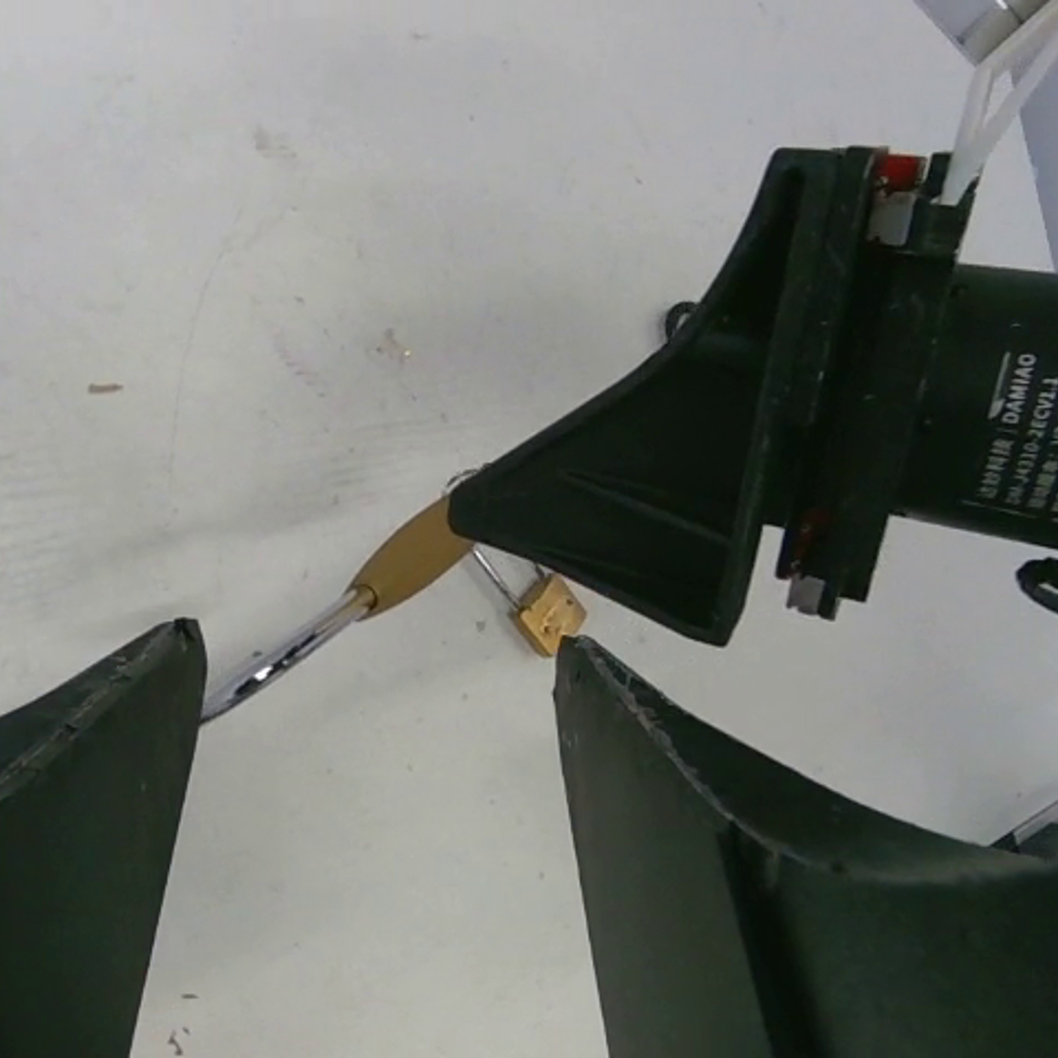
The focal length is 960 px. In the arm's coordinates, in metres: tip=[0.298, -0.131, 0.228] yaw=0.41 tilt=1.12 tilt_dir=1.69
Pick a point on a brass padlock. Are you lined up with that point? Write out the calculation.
Brass padlock: at (565, 611)
Spot straight below the gripper: (82, 668)
Gap right in the picture: about 0.209 m
Gap up in the picture: about 0.030 m
Picture right, in the arm's axes = (cos(yaw), sin(yaw)) = (cos(0.41), sin(0.41)) = (0.917, 0.399)
Picture up, in the arm's axes = (-sin(yaw), cos(yaw)) = (-0.399, 0.917)
Move = gap right * picture right + gap up * picture up = 0.209 * (0.917, 0.399) + 0.030 * (-0.399, 0.917) = (0.180, 0.111) m
New position = tip + move = (0.298, -0.131) + (0.180, 0.111) = (0.478, -0.020) m
Length of the move = sqrt(0.180^2 + 0.111^2) = 0.211 m
Lined up (within 0.02 m)? 0.211 >= 0.02, so no
